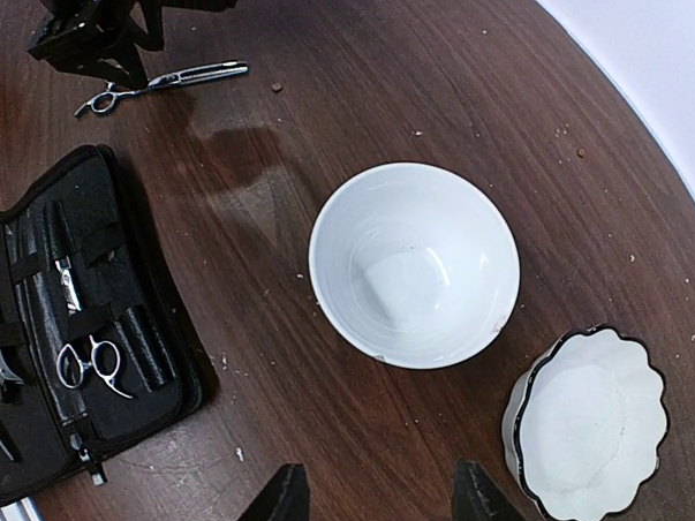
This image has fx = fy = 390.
> Is the gripper to the left of the scissors at pixel (104,102) in the image?
No
> Gripper needs to face the black case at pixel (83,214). What's the shift across and up/down?
Left 21.9cm; up 3.3cm
> To have my jaws aim straight at the scissors at pixel (104,102), which way in my camera view: up or down?
Up
